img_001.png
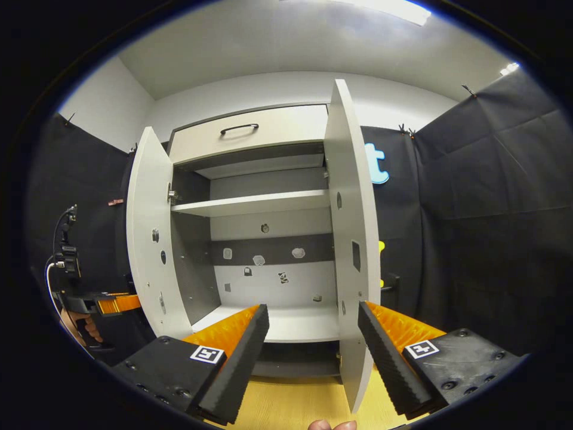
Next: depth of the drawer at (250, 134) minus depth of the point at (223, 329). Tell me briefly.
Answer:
by 15.2 in
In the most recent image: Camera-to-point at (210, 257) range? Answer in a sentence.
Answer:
It's about 29.8 in away.
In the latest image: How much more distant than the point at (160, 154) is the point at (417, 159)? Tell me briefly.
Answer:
Something like 19.1 in.
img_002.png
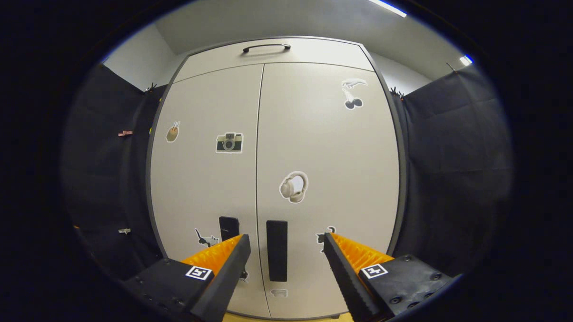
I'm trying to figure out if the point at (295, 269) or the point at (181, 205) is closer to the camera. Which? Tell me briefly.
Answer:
Closer: the point at (295, 269)
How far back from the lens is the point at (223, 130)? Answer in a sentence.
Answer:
I'd say 10.1 in.
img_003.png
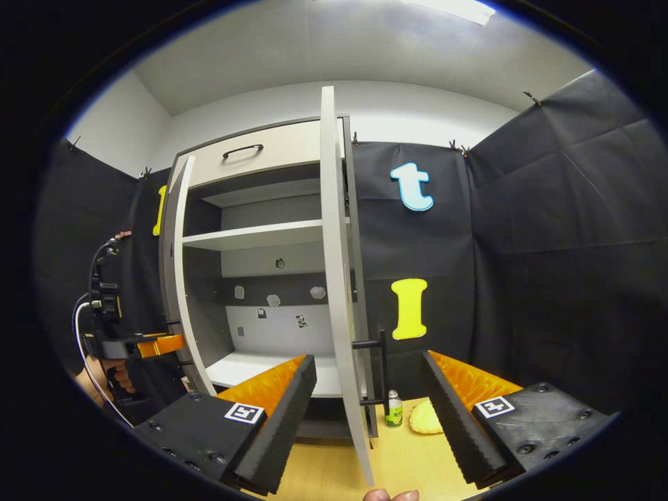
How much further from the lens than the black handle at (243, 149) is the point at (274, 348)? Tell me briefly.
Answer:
Estimated 11.4 in.
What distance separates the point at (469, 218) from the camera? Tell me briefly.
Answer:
Somewhere near 36.7 in.
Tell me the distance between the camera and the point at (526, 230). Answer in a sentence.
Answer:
It's 23.8 in away.
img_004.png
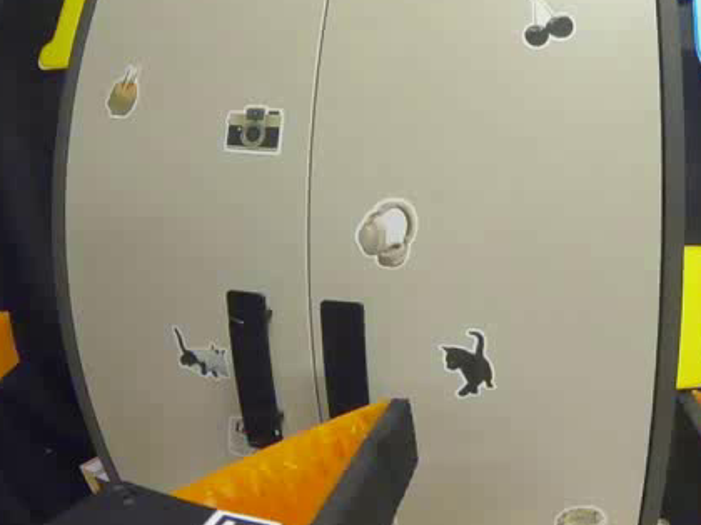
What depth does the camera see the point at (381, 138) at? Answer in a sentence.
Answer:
I'd say 14.5 in.
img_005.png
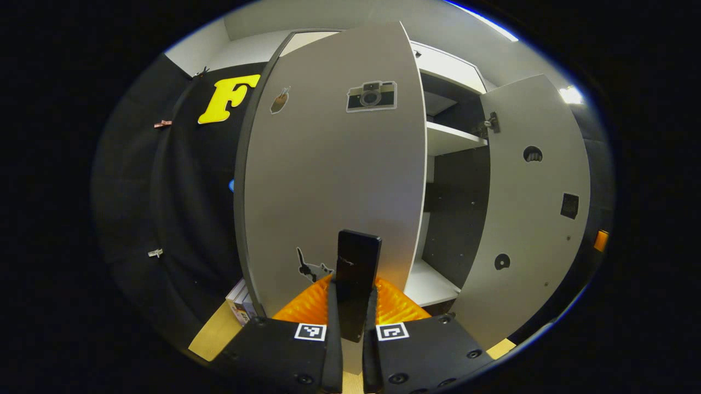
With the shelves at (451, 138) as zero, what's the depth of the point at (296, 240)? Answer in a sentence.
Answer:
Depth difference is -6.1 in.
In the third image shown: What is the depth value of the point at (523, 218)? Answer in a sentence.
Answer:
Its depth is about 24.2 in.
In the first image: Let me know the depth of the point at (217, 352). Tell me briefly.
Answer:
Roughly 2.7 in from the viewpoint.
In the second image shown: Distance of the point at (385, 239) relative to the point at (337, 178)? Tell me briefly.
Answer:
Roughly 7.1 in in a straight line.
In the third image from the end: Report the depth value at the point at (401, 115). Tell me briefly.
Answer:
About 41.9 in.
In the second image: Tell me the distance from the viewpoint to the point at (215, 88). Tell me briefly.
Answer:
About 10.8 in from the camera.
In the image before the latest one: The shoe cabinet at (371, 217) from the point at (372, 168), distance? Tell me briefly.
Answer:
About 1.5 in, straight-line.
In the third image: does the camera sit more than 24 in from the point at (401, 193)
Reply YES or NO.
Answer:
YES
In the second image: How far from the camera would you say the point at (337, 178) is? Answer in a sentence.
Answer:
It's 9.1 in away.
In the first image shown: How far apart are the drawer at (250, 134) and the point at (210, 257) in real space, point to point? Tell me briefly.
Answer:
About 22.7 in.
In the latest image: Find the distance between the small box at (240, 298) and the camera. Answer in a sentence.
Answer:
The depth is 13.5 in.
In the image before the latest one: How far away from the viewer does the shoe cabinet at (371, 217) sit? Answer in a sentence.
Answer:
I'd estimate 14.9 in.
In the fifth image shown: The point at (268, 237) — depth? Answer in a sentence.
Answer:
It's about 7.0 in away.
